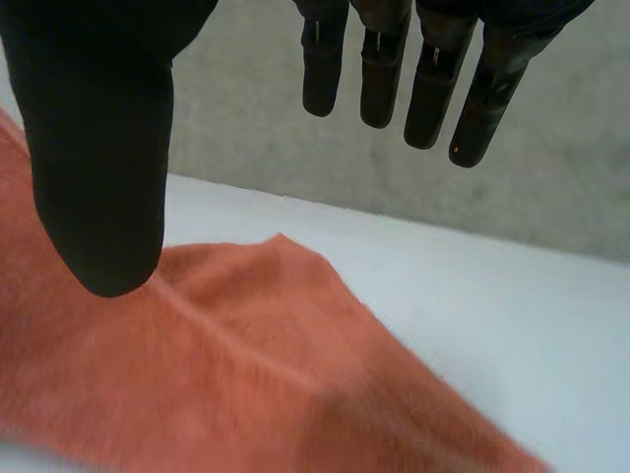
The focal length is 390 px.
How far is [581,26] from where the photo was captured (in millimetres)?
545

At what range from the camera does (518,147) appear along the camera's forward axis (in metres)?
0.62

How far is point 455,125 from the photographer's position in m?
0.65

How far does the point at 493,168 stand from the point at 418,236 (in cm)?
16.9

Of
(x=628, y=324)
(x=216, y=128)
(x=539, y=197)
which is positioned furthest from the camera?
(x=216, y=128)

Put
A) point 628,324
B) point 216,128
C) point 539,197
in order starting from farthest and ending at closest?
point 216,128 → point 539,197 → point 628,324

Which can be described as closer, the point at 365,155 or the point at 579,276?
the point at 579,276

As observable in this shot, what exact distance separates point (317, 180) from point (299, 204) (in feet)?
0.20

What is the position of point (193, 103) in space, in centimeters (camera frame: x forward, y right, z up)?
(89.0, -27.2, 29.7)

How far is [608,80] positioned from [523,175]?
16.8 centimetres

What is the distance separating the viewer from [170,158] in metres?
0.96

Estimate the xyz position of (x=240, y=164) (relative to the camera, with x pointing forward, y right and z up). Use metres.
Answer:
(0.871, -0.159, 0.155)

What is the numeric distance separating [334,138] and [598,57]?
1.394 ft

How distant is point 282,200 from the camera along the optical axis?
81.2cm

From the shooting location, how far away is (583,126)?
1.882ft

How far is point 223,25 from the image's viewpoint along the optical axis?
0.80 metres

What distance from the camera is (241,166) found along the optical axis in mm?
871

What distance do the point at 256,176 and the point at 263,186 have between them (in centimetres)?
2.8

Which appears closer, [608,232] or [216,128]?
[608,232]

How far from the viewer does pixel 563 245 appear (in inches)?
24.59

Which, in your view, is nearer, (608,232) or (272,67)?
(608,232)

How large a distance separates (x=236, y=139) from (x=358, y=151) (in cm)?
28.7

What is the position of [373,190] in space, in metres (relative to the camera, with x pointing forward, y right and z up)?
(0.748, 0.119, 0.082)
